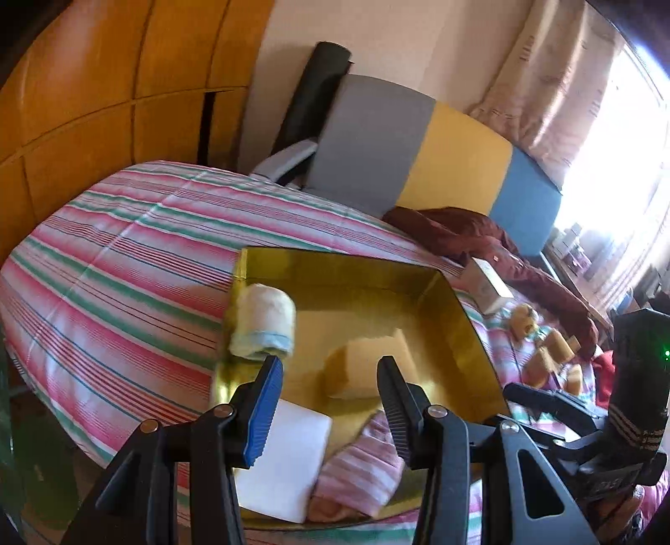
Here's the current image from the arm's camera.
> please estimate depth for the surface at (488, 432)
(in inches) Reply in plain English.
2.5 inches or so.
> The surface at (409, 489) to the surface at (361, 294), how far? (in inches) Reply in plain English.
Best guess: 9.7 inches.
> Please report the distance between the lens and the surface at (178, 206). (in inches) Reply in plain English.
14.8 inches, roughly.
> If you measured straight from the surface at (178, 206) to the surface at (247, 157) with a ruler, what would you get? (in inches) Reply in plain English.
~41.7 inches
